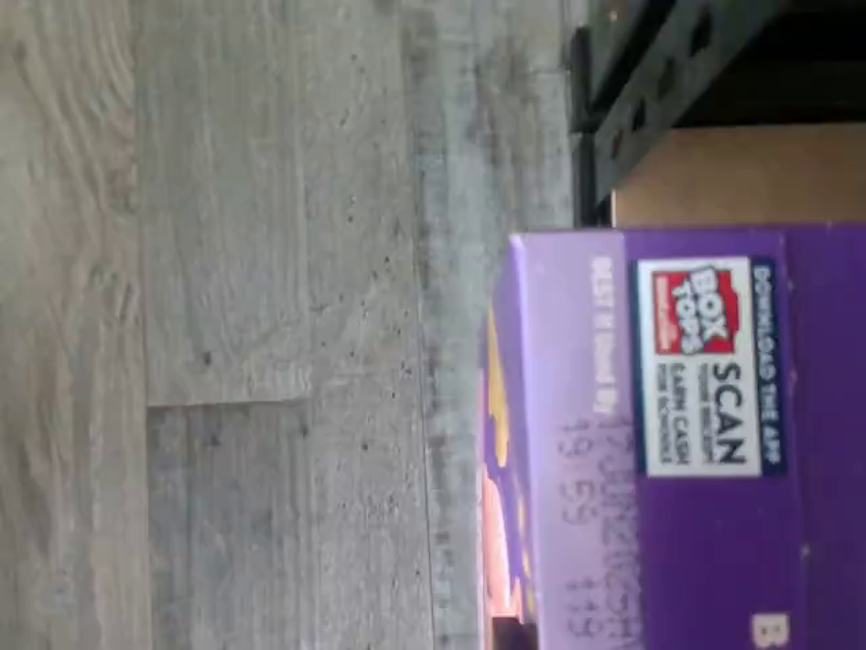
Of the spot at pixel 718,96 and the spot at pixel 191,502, the spot at pixel 191,502 is lower.
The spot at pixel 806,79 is 13 cm above the floor.
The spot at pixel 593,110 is 4 cm above the floor.
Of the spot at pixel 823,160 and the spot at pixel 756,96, the spot at pixel 756,96 is higher.
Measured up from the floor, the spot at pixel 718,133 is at 8 cm.
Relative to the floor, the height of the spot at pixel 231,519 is 0 cm.
